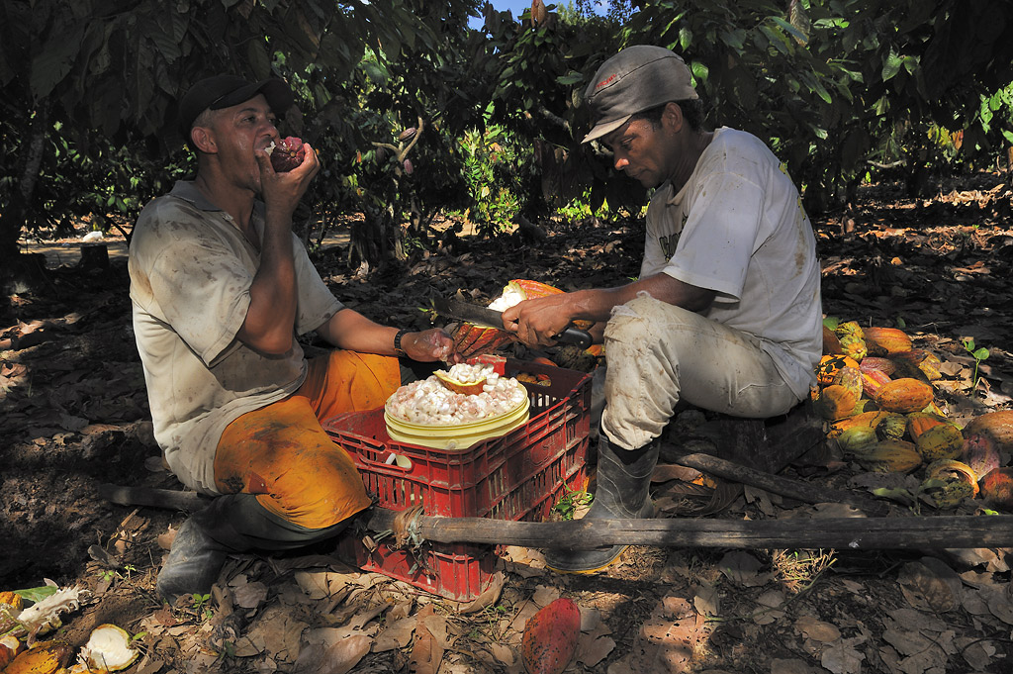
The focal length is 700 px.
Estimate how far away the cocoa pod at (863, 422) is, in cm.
311.9
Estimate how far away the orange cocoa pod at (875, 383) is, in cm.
336.6
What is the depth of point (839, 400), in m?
3.148
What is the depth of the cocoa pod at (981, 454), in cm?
271.7
